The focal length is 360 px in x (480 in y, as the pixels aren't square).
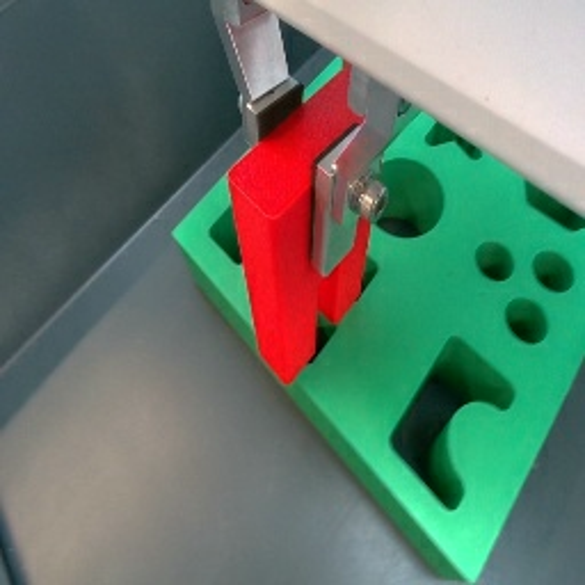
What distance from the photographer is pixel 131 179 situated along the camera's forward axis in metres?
0.300

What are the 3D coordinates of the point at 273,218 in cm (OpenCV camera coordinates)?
(-0.4, -1.8, 11.8)

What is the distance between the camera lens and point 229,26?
0.378ft

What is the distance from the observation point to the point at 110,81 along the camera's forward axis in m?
0.268

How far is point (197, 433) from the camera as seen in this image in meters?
0.244

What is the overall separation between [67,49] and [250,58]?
0.198m

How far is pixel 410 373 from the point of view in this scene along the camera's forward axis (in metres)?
0.193

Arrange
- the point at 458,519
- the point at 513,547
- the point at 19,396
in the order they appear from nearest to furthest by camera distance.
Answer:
the point at 458,519, the point at 513,547, the point at 19,396

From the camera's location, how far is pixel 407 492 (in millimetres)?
172

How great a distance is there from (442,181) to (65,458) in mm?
297

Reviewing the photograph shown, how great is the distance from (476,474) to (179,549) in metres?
0.173

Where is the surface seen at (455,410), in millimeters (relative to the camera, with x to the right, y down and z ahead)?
(110, 57, 230)

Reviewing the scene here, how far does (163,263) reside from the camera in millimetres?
301

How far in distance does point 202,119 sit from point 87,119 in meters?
0.095

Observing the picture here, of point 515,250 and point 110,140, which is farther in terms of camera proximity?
point 110,140

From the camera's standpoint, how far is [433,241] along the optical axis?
0.223 meters

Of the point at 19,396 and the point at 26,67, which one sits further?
the point at 19,396

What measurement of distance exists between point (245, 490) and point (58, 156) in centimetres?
22.5

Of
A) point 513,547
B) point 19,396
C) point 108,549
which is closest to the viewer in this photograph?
point 513,547

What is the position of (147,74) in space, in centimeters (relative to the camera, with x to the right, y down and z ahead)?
(-11.1, -13.1, 28.3)

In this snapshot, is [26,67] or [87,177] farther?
[87,177]

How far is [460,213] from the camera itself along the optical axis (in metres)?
0.228

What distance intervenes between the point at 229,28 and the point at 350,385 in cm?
14.0
